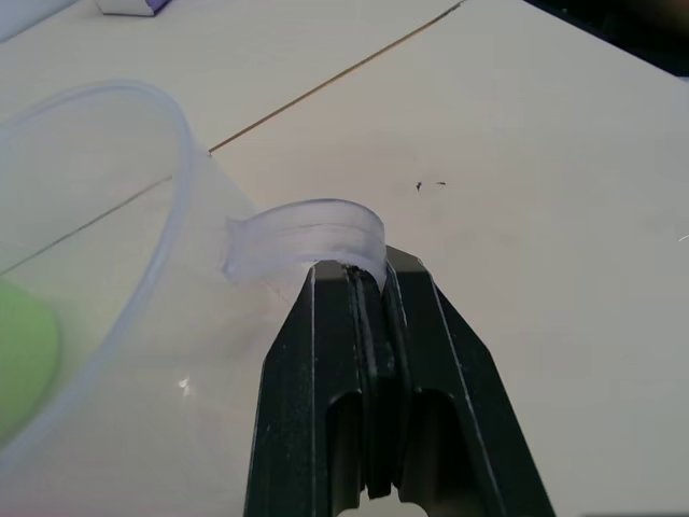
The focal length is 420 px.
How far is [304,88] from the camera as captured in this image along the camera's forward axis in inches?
11.29

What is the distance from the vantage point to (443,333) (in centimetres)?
6.5

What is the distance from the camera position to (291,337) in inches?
2.57

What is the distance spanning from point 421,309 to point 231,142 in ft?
0.744

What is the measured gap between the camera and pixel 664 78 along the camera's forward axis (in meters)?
0.217

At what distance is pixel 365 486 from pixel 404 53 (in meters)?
0.278

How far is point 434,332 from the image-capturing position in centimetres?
6.5

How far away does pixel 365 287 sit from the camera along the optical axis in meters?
0.072

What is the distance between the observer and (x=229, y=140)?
10.44 inches

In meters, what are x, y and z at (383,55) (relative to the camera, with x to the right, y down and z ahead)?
(0.027, -0.137, 0.286)

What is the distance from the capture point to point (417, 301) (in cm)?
6.8

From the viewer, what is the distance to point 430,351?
0.204ft

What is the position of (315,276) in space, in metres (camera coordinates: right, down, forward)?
(-0.005, 0.004, 0.073)

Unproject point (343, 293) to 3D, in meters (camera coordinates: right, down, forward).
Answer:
(0.000, 0.006, 0.070)
